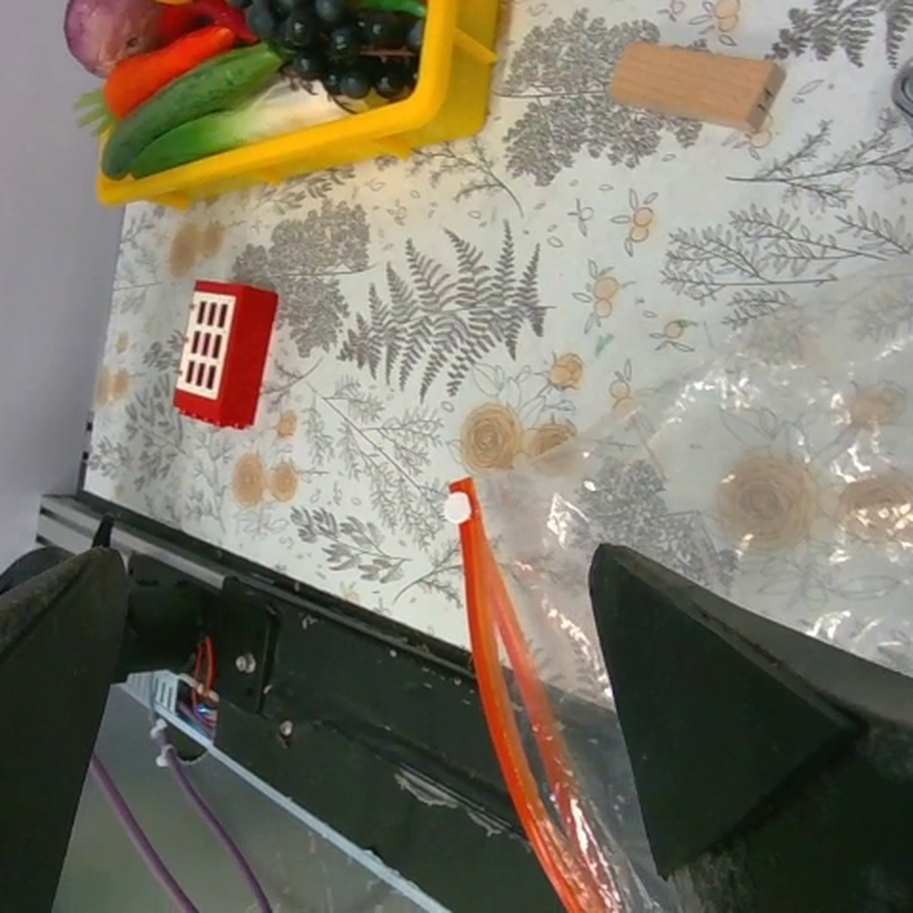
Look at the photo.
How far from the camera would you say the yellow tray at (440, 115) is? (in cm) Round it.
44 centimeters
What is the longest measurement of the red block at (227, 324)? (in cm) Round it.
10 centimeters
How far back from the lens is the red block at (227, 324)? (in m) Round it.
0.57 meters
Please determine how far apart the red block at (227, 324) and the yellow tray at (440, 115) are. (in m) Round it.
0.21 meters
